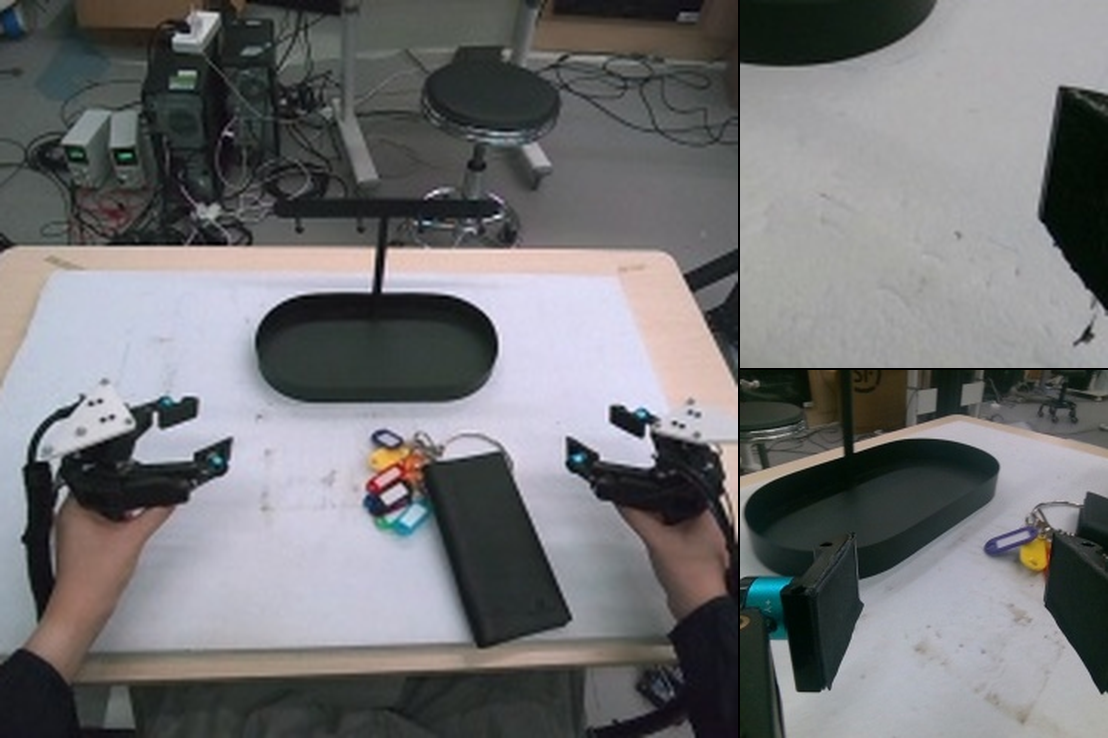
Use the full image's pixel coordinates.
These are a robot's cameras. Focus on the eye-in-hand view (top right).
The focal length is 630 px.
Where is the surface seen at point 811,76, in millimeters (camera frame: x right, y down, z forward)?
(-46, -43, 251)

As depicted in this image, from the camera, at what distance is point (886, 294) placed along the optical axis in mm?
185

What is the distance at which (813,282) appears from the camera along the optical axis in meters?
0.184

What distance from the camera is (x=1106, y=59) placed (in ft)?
0.935

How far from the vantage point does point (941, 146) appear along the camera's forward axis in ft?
0.764

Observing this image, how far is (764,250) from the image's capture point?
188mm

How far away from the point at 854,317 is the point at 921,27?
0.153 m

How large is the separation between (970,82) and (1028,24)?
5.6cm

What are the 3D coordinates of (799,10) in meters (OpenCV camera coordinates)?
(-0.048, -0.067, 0.235)

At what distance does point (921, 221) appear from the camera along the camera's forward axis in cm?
20.6

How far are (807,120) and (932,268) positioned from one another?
0.252 feet

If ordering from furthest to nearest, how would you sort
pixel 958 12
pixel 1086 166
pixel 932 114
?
1. pixel 958 12
2. pixel 932 114
3. pixel 1086 166

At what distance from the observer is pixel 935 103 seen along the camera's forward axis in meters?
0.249

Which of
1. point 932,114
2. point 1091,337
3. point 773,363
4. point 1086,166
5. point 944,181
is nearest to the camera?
point 1086,166

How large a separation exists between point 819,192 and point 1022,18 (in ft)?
0.473

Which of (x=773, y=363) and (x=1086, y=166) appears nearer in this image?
(x=1086, y=166)

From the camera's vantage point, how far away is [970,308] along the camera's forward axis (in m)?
0.187

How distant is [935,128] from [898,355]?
9.4 cm

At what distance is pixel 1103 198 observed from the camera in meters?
0.101

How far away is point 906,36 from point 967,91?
0.142 feet

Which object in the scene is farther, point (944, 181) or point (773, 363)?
point (944, 181)

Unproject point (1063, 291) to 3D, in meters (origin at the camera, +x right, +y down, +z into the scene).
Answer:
(0.039, 0.031, 0.196)
